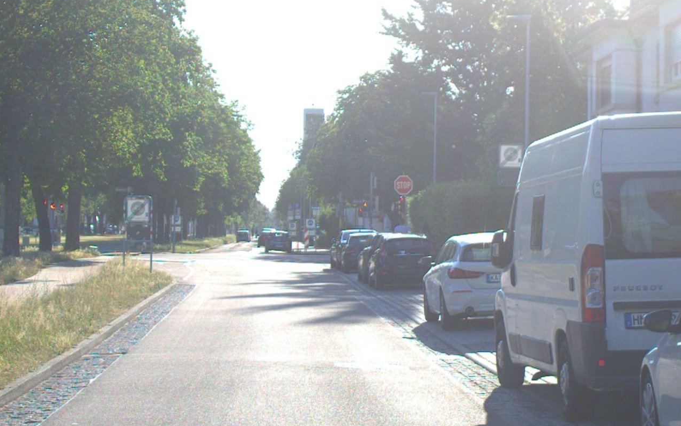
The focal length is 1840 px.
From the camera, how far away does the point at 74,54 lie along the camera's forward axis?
54550 millimetres

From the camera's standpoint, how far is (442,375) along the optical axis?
19.6 metres

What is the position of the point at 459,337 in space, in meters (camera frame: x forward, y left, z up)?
(26.54, -1.72, -1.79)

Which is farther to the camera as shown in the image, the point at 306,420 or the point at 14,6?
the point at 14,6

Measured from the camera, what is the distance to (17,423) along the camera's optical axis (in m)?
14.3

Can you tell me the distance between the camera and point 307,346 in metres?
23.5

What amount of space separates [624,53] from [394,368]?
1272 inches

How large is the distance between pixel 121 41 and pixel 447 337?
107 ft

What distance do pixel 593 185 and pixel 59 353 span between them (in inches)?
332

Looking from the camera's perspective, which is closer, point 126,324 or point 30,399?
point 30,399

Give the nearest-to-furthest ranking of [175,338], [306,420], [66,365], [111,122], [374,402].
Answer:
[306,420]
[374,402]
[66,365]
[175,338]
[111,122]

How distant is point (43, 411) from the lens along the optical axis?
1516 cm

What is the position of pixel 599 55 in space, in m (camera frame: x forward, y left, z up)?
(57.29, -8.03, 4.85)

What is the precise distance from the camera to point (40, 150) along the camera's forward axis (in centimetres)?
5770

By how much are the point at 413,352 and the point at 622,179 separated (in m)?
9.41

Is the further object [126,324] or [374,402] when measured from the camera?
[126,324]

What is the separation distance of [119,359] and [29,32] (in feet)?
121

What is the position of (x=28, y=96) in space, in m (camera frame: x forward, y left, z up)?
(55.56, 9.48, 3.52)

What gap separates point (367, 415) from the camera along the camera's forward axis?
1496cm

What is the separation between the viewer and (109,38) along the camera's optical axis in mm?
55872

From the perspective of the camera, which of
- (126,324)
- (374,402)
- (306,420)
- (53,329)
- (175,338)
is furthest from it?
(126,324)

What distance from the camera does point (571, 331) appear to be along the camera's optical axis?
50.5 feet

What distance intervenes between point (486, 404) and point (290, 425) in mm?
2859
